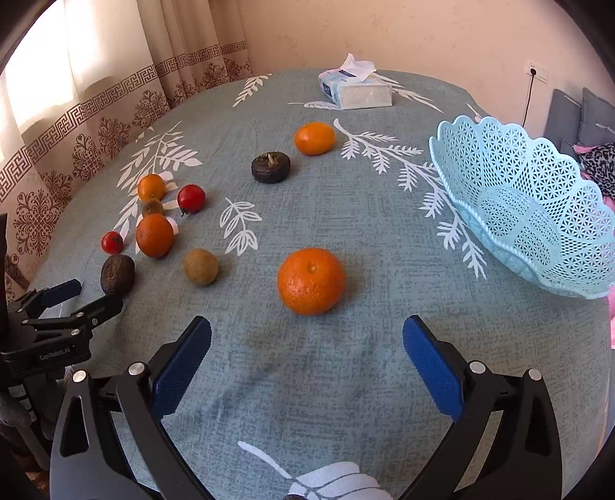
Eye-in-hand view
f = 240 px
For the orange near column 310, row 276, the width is thirty-seven millimetres.
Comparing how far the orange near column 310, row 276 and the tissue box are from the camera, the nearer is the orange.
